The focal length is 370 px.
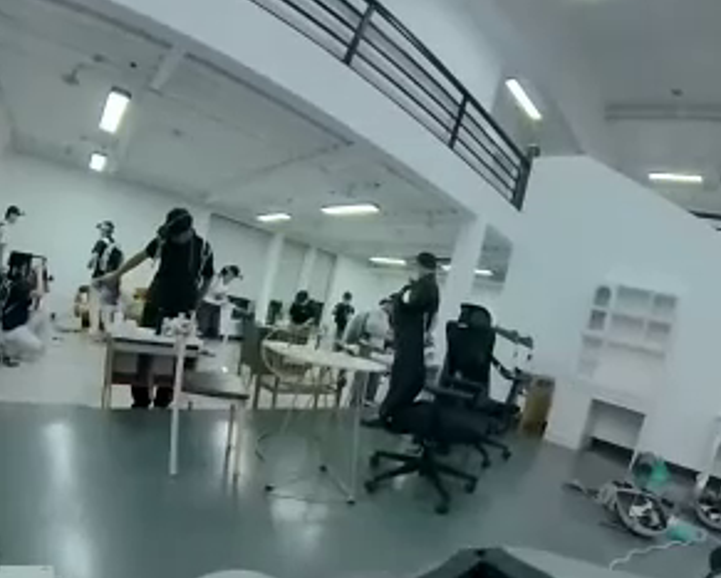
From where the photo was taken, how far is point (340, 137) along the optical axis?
3778mm

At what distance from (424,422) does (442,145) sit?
3.02 m

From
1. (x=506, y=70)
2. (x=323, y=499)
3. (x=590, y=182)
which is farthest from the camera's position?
(x=506, y=70)

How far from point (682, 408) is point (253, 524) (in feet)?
12.95

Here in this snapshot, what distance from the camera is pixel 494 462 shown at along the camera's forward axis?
8.117ft

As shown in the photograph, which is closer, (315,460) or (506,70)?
(315,460)

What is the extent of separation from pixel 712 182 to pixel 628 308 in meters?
5.38

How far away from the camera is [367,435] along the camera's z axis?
2735 mm

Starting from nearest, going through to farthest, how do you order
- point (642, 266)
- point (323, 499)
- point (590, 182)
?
point (323, 499) → point (642, 266) → point (590, 182)

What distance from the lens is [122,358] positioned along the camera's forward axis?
2.54 meters

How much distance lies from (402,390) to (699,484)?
10.714 feet

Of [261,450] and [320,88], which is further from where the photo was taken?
[320,88]

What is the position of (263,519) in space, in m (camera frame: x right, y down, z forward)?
(-0.444, 0.916, 1.394)

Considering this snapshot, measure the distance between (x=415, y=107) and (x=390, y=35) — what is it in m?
0.76

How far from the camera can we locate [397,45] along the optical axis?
340.7cm

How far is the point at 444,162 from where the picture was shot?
12.683ft

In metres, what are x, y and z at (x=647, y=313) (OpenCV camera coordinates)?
(2.984, 0.147, 3.199)

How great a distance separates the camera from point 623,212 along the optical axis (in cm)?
372.5

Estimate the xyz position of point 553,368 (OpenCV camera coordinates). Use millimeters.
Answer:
(2209, 875, 3856)

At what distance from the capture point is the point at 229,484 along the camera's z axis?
163.4cm

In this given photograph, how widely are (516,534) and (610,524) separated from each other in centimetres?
74.4

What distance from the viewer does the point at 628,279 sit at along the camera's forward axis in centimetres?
348.5

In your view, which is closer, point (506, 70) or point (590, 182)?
point (590, 182)
